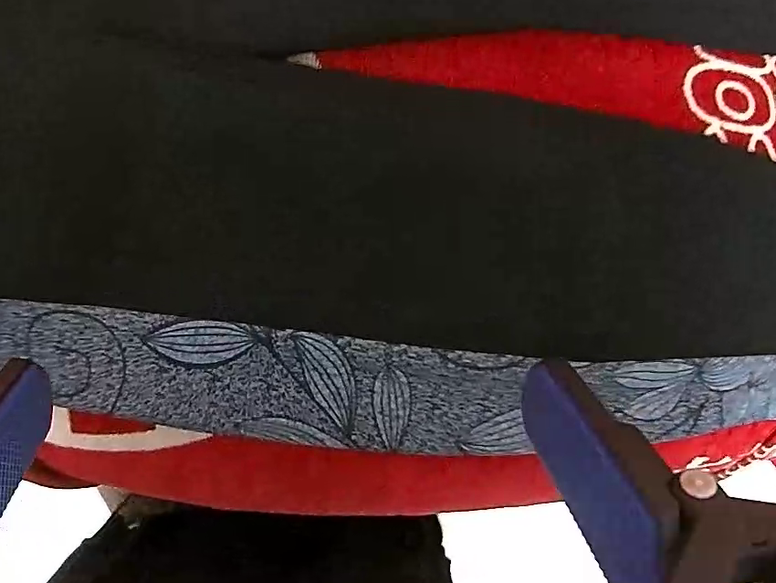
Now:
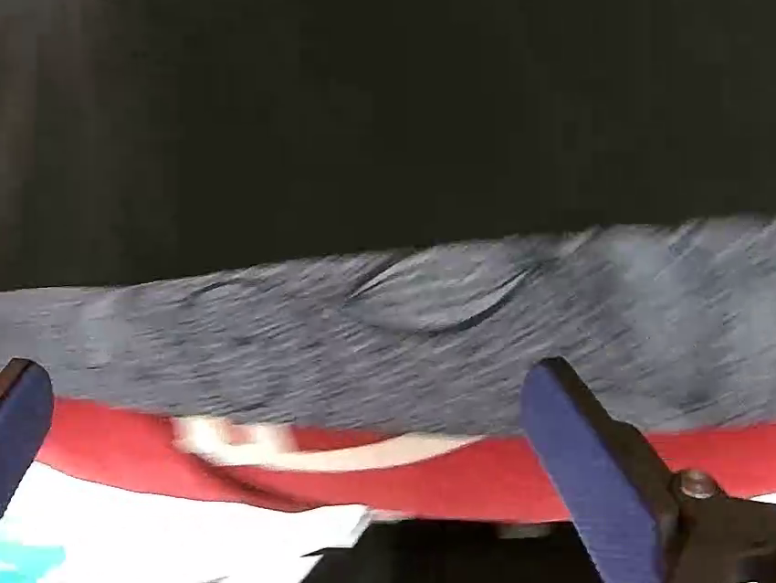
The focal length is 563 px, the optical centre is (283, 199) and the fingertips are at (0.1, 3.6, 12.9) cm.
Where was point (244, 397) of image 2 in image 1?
[59, 389]
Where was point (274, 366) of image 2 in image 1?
[85, 371]
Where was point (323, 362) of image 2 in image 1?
[122, 372]
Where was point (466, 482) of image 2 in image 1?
[190, 471]
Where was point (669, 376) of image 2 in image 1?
[329, 415]
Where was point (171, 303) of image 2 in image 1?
[23, 317]
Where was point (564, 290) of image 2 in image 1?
[275, 355]
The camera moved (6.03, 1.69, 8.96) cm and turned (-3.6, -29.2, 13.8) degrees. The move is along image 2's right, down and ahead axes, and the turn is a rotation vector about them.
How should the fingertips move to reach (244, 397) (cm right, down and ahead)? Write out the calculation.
Same point in image 1: (59, 389)
Lens distortion: too large to triangulate
Estimated depth ≈ 18.1 cm
Right of the camera ≈ -1.3 cm
Down from the camera ≈ 6.7 cm
Offset = (right, down, depth) − fingertips = (-1.3, 6.7, 18.1) − (0.1, 3.6, 12.9) = (-1.4, 3.1, 5.2) cm
Between the fingers? no
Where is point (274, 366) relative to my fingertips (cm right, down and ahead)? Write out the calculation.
Same point in image 1: (85, 371)
Lens distortion: too large to triangulate
Estimated depth ≈ 17.2 cm
Right of the camera ≈ -0.3 cm
Down from the camera ≈ 5.3 cm
Offset = (right, down, depth) − fingertips = (-0.3, 5.3, 17.2) − (0.1, 3.6, 12.9) = (-0.4, 1.7, 4.3) cm
Between the fingers? no
